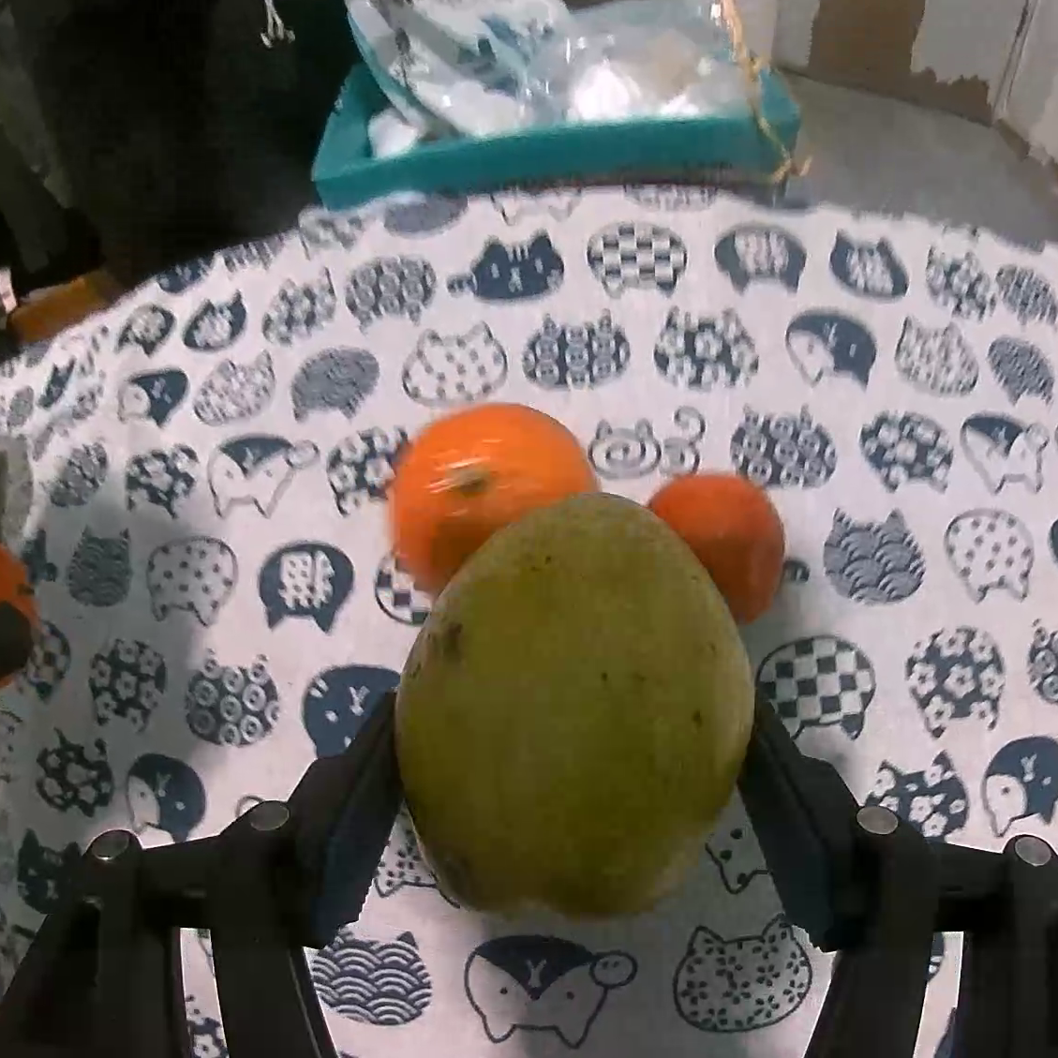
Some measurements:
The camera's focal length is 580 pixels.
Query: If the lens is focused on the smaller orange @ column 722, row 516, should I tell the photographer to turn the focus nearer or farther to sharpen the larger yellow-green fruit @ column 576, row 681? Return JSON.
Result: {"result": "nearer"}
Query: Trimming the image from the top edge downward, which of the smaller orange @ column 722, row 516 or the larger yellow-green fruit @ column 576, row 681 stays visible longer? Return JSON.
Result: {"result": "the larger yellow-green fruit"}
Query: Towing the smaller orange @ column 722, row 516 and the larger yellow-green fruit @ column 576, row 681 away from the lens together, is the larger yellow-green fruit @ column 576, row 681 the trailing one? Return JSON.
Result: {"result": "yes"}
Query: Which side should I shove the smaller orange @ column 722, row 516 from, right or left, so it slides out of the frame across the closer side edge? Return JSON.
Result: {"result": "left"}
